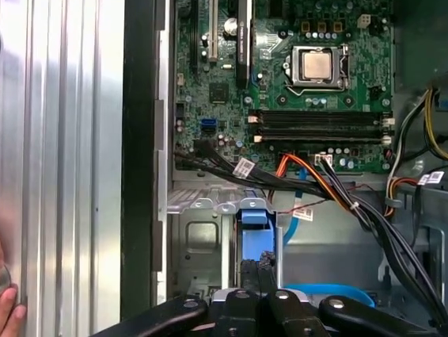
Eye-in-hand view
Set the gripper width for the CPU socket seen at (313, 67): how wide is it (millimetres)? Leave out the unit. 49
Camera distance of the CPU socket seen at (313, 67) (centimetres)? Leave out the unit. 34.7
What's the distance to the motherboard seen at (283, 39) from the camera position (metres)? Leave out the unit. 0.352
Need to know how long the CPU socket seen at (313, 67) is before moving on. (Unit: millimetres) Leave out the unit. 71
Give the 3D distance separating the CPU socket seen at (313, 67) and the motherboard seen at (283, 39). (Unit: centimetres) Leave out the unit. 4.7
